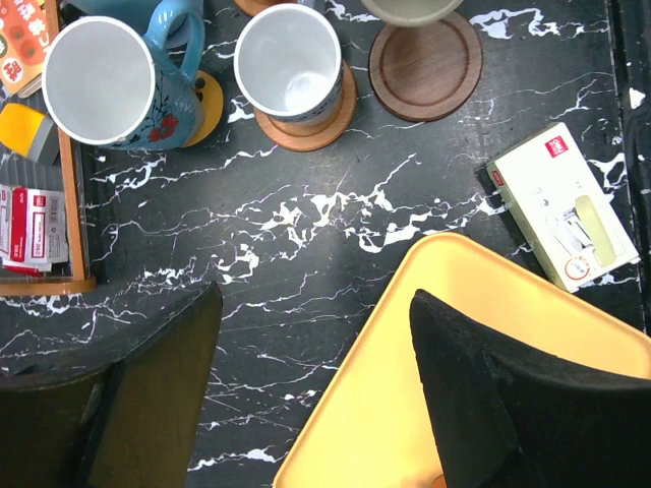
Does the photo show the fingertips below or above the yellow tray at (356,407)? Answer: Above
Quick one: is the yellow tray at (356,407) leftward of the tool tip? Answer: No
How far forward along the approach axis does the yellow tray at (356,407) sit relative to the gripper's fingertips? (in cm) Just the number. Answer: 3.9
